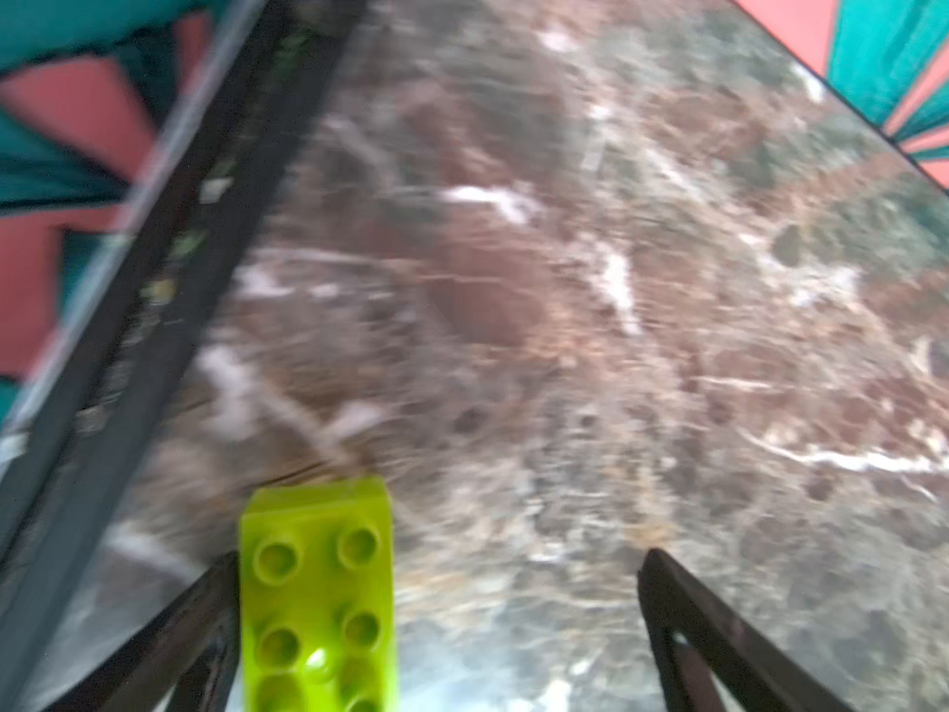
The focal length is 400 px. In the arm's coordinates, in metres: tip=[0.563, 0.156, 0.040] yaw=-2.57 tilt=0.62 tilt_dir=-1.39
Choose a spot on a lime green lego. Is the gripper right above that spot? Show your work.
Lime green lego: pixel (317, 535)
Spot straight below the gripper: (420, 544)
Error right in the picture ≈ -0.027 m
Error up in the picture ≈ 0.011 m
Picture right, in the arm's axes = (cos(yaw), sin(yaw)) = (cos(-2.57), sin(-2.57)) = (-0.841, -0.541)
Picture up, in the arm's axes = (-sin(yaw), cos(yaw)) = (0.541, -0.841)
Move = error right × picture right + error up × picture up = -0.027 × (-0.841, -0.541) + 0.011 × (0.541, -0.841) = (0.029, 0.005) m
New position = tip + move = (0.563, 0.156) + (0.029, 0.005) = (0.592, 0.161) m
Length of the move = √(0.029² + 0.005²) = 0.029 m
Lined up (within 0.02 m)? 0.029 ≥ 0.02, so no
